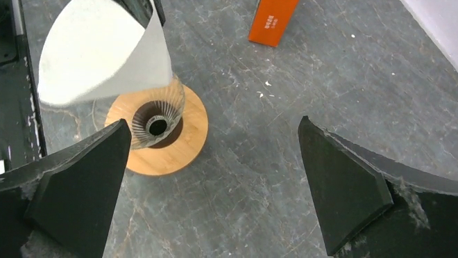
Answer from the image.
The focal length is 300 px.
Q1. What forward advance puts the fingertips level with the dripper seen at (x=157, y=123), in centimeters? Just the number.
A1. 12.0

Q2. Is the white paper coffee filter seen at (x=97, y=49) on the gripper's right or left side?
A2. left

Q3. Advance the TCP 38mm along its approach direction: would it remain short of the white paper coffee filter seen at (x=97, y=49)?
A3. yes

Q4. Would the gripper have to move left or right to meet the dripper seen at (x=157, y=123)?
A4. left

